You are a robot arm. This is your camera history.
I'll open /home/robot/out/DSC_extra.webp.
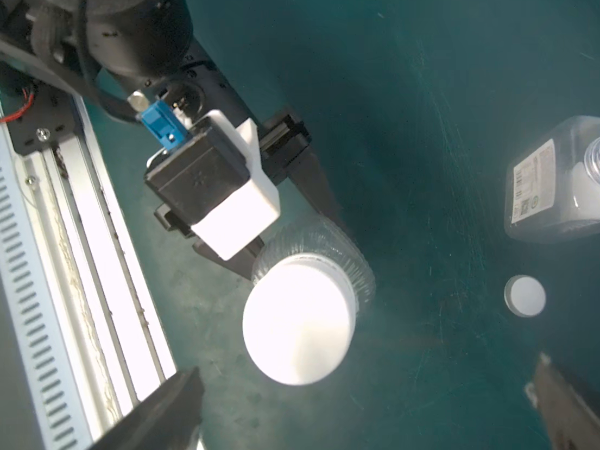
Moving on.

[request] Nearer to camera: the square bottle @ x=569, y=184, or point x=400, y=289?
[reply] square bottle @ x=569, y=184
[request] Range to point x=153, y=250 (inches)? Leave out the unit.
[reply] 17.4
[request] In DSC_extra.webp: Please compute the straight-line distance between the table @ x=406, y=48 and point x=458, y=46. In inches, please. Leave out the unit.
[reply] 2.7
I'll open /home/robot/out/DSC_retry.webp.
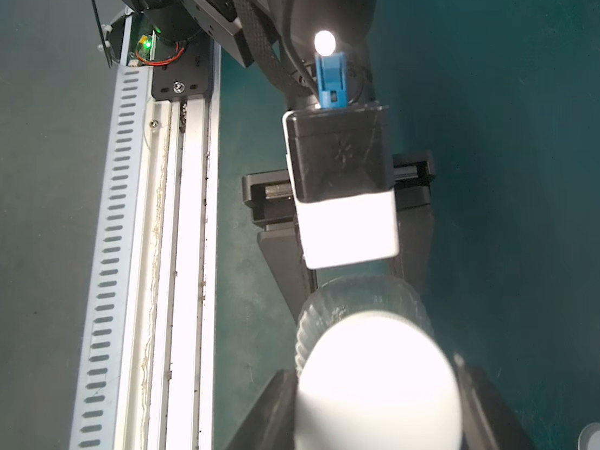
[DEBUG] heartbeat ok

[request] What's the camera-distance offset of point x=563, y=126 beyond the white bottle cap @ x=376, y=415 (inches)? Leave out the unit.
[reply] 11.5
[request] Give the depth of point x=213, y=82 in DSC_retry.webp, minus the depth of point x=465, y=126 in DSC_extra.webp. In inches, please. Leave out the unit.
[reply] 2.8
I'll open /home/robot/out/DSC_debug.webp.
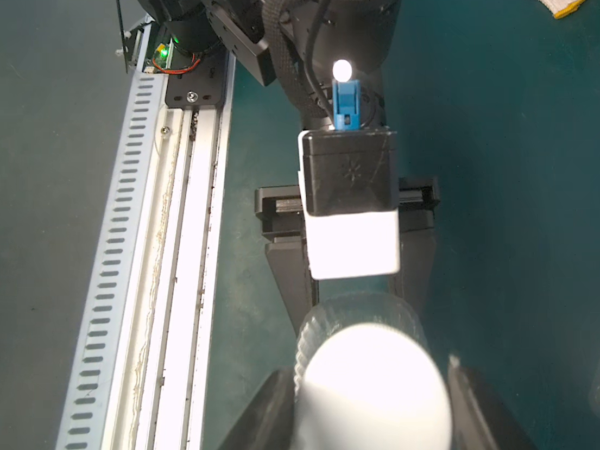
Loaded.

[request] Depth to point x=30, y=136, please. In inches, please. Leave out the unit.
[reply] 20.2
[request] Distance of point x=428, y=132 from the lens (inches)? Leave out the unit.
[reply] 17.1
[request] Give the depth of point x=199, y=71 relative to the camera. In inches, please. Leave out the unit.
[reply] 19.5
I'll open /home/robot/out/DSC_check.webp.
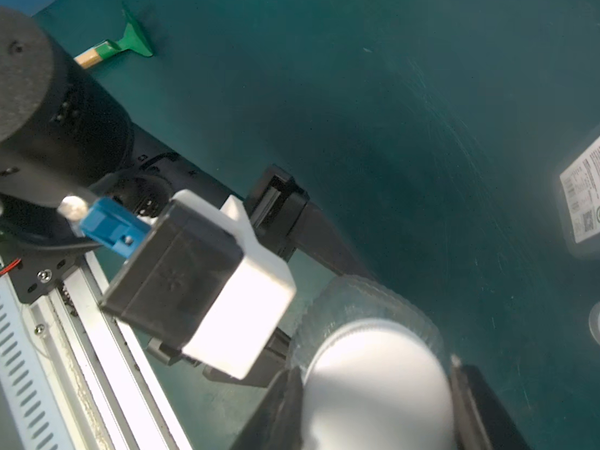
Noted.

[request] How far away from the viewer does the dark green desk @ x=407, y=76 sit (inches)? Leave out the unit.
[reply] 15.6
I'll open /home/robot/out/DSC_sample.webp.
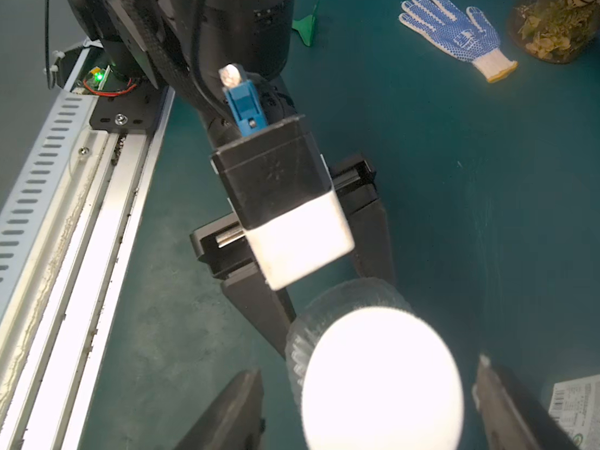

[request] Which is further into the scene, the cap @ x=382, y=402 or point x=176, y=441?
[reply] point x=176, y=441
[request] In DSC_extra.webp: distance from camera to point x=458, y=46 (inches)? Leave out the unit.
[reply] 16.8
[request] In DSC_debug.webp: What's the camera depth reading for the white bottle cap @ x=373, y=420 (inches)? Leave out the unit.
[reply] 3.5
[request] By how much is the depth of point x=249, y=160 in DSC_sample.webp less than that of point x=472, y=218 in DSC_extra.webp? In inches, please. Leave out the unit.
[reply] 10.5
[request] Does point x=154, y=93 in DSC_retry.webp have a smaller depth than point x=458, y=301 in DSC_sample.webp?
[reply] Nope
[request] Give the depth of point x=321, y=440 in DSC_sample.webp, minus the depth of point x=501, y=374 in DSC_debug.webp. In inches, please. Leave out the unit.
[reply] -10.2
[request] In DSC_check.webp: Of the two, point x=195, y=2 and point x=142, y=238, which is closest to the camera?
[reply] point x=142, y=238
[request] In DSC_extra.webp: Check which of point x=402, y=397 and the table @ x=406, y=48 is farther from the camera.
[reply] table @ x=406, y=48
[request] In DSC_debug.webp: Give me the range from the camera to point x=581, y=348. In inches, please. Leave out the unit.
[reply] 13.5
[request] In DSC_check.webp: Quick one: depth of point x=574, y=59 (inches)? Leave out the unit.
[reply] 13.5
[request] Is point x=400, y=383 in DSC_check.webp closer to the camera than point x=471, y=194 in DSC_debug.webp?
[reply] Yep
